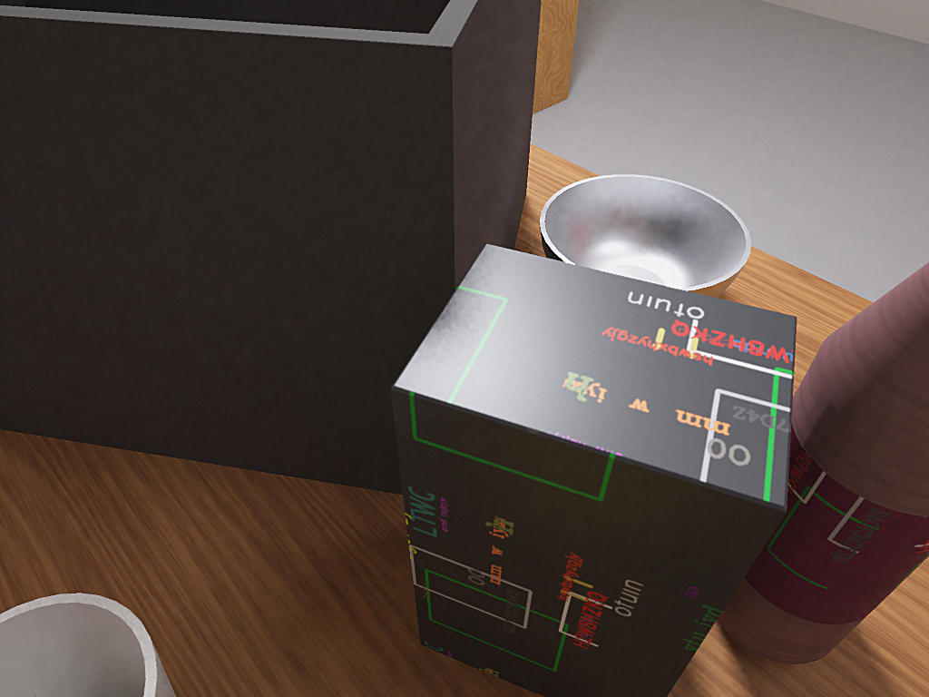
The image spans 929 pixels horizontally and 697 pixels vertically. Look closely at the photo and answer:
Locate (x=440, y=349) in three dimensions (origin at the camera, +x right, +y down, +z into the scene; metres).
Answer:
(-0.006, 0.000, 0.170)

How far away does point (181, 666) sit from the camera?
268 mm

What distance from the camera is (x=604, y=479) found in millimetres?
152

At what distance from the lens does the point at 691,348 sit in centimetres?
17.1

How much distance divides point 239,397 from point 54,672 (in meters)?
0.122

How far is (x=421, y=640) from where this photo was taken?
0.270 meters

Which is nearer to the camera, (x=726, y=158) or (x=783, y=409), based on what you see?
(x=783, y=409)

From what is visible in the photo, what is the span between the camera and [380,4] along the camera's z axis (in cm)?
44.5

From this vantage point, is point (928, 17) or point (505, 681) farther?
point (928, 17)

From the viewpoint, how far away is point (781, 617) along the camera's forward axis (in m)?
0.248

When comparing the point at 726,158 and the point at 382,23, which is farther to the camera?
the point at 726,158

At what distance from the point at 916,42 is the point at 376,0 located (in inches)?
119.43

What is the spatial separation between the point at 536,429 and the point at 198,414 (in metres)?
0.217

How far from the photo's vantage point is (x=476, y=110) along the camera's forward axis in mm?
224

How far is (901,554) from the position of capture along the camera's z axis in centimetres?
20.5

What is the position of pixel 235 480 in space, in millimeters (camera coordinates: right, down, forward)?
(-118, 68, 334)

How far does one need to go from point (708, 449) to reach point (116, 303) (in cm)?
23.6

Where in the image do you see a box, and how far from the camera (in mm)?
(588, 471), 153 mm
